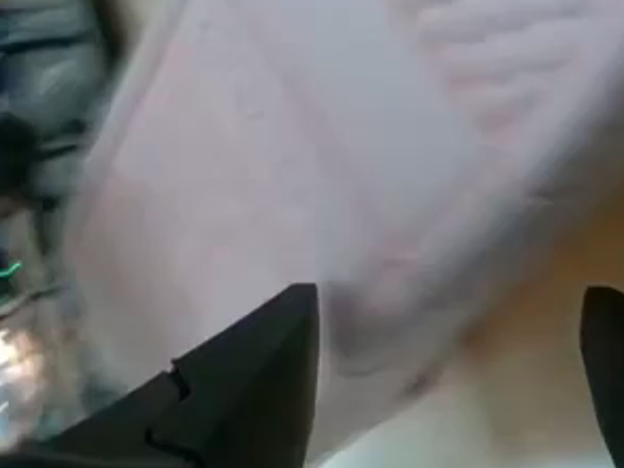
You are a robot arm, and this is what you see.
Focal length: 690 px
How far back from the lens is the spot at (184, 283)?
152 mm

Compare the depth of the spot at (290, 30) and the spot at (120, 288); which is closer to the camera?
the spot at (290, 30)

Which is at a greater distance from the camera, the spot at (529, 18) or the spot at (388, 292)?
the spot at (388, 292)

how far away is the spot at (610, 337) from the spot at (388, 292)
31 mm

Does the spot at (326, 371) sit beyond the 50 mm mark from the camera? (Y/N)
Y

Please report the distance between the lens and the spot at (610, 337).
90 mm

